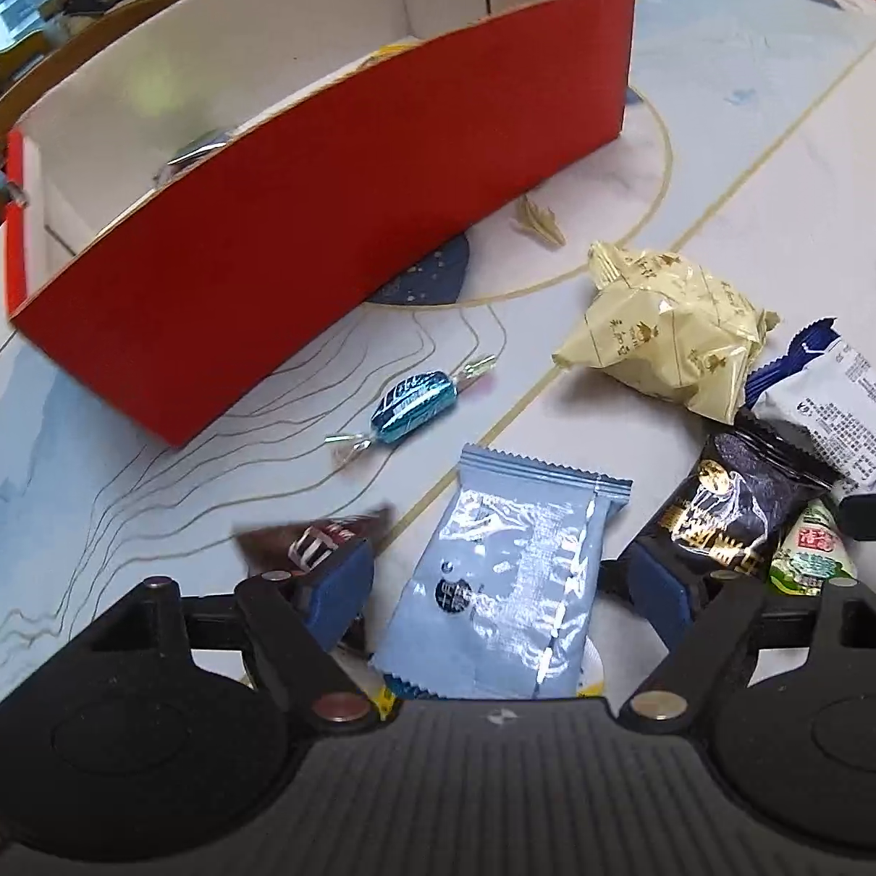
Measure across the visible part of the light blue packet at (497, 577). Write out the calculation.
True size ≈ 5.4 cm
Edges: (421, 557), (590, 603)
Size in the image = √((590 - 421)² + (603 - 557)²) = 175 px
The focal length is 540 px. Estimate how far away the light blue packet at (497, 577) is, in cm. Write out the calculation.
Depth = focal length · true size / size in the image = 540 · 5.4 / 175 = 16.7 cm
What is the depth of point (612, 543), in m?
0.19
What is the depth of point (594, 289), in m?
0.23
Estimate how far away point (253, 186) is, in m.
0.15
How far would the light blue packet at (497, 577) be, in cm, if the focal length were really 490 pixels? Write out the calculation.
Depth = focal length · true size / size in the image = 490 · 5.4 / 175 = 15.1 cm
